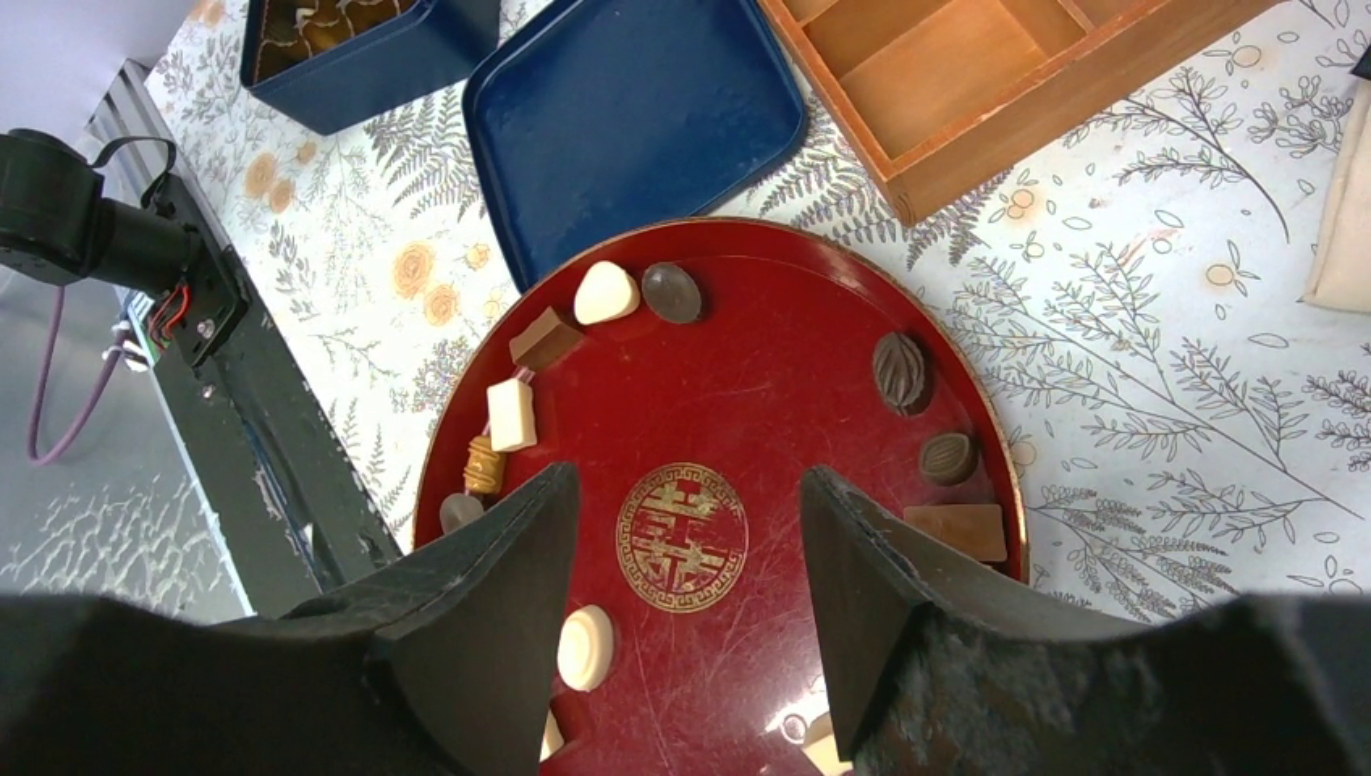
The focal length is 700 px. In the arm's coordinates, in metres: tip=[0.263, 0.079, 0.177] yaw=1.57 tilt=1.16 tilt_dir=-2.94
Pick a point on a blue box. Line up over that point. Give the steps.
Blue box: at (421, 52)
Going straight down, the gripper lands at: (864, 522)
Offset right in the picture ≈ -0.252 m
Offset up in the picture ≈ 0.301 m
Picture right, in the arm's axes = (cos(yaw), sin(yaw)) = (cos(1.57), sin(1.57)) = (0.001, 1.000)
Picture up, in the arm's axes = (-sin(yaw), cos(yaw)) = (-1.000, 0.001)
Move = offset right × picture right + offset up × picture up = -0.252 × (0.001, 1.000) + 0.301 × (-1.000, 0.001) = (-0.301, -0.252) m
Target = tip + move = (0.263, 0.079) + (-0.301, -0.252) = (-0.038, -0.173) m
Distance to move = √((-0.301)² + (-0.252)²) = 0.393 m
Lined up before moving (within 0.02 m)? 0.393 ≥ 0.02, so no
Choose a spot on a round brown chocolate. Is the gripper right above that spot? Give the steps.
Round brown chocolate: at (673, 298)
Going straight down, the gripper lands at: (864, 522)
Offset right in the picture ≈ -0.079 m
Offset up in the picture ≈ 0.108 m
Picture right, in the arm's axes = (cos(yaw), sin(yaw)) = (cos(1.57), sin(1.57)) = (0.001, 1.000)
Picture up, in the arm's axes = (-sin(yaw), cos(yaw)) = (-1.000, 0.001)
Move = offset right × picture right + offset up × picture up = -0.079 × (0.001, 1.000) + 0.108 × (-1.000, 0.001) = (-0.108, -0.079) m
Target = tip + move = (0.263, 0.079) + (-0.108, -0.079) = (0.155, 0.000) m
Distance to move = √((-0.108)² + (-0.079)²) = 0.134 m
Lined up (within 0.02 m)? 0.134 ≥ 0.02, so no
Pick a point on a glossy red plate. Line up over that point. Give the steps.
Glossy red plate: at (692, 413)
Going straight down, the gripper lands at: (864, 522)
Offset right in the picture ≈ -0.079 m
Offset up in the picture ≈ 0.056 m
Picture right, in the arm's axes = (cos(yaw), sin(yaw)) = (cos(1.57), sin(1.57)) = (0.001, 1.000)
Picture up, in the arm's axes = (-sin(yaw), cos(yaw)) = (-1.000, 0.001)
Move = offset right × picture right + offset up × picture up = -0.079 × (0.001, 1.000) + 0.056 × (-1.000, 0.001) = (-0.056, -0.079) m
Target = tip + move = (0.263, 0.079) + (-0.056, -0.079) = (0.207, 0.000) m
Distance to move = √((-0.056)² + (-0.079)²) = 0.097 m
Lined up before moving (within 0.02 m)? 0.097 ≥ 0.02, so no
